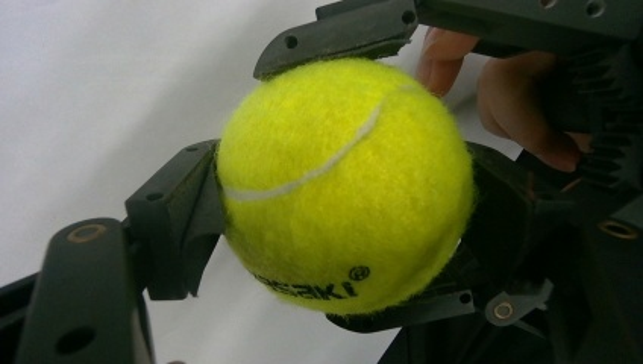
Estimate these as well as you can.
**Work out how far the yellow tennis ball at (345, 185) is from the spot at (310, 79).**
2.9 centimeters

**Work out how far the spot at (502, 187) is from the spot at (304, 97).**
5.5 centimeters

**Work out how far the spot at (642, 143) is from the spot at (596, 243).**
4.8 centimeters

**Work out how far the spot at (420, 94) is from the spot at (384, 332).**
16.3 centimeters

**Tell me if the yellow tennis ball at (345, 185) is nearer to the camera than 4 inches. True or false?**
true

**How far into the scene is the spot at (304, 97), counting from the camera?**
7.9 centimeters

